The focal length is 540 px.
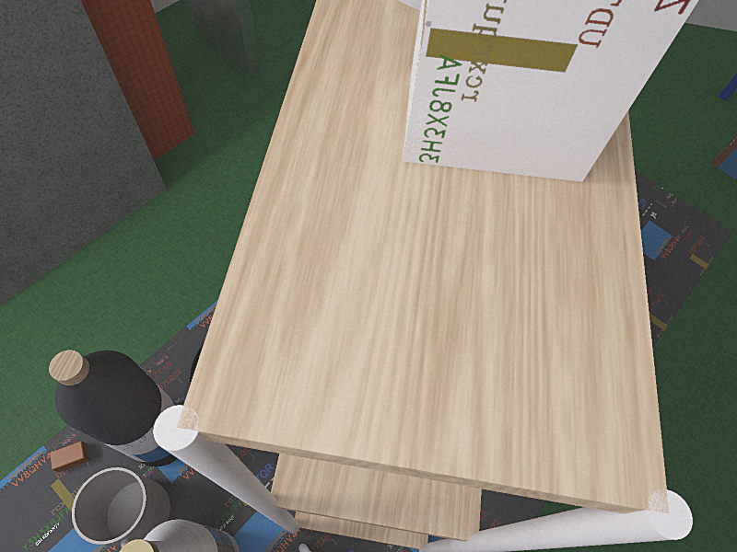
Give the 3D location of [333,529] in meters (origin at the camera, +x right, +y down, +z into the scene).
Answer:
(-0.046, 0.339, 0.715)

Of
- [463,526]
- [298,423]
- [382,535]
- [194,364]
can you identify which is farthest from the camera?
[194,364]

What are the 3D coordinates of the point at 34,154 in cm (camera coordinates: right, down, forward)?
(-85.9, -31.4, 137.9)

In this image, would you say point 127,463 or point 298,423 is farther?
point 127,463

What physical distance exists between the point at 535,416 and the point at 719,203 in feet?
7.013

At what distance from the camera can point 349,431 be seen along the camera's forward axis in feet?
0.655

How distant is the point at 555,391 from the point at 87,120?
1.548 metres

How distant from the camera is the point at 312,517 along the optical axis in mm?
721

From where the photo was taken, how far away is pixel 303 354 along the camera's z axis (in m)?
0.213

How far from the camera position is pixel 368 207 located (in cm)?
24.8

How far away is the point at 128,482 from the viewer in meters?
0.730

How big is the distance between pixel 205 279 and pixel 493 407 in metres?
1.587

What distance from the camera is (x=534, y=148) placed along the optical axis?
24.4cm

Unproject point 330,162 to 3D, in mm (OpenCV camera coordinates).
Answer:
(-19, -55, 260)

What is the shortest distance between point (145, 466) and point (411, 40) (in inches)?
27.33

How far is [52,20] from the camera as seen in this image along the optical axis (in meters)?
1.206

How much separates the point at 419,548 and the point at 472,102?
2.137 feet

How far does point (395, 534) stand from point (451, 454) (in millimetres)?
589

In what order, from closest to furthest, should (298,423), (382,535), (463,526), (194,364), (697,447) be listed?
(298,423), (463,526), (382,535), (194,364), (697,447)

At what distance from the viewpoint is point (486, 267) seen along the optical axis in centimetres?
23.6

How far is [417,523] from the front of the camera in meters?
0.455

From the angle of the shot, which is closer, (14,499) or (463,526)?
(463,526)

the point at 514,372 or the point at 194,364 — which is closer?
the point at 514,372
